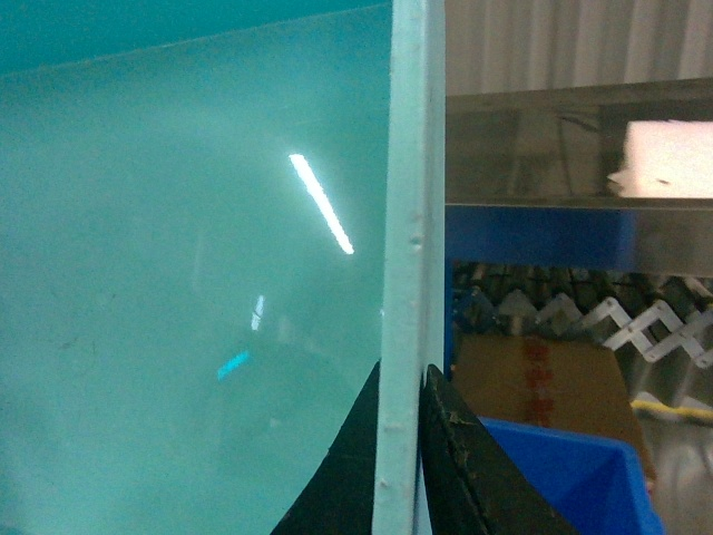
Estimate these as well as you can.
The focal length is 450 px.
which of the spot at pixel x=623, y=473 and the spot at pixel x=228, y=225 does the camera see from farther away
spot at pixel x=623, y=473
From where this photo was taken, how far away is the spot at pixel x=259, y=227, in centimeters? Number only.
16.7
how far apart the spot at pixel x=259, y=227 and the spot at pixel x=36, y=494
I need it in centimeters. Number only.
15.3
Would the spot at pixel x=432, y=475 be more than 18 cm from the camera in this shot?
No.
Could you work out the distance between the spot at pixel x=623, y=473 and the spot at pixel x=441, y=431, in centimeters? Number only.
60.7
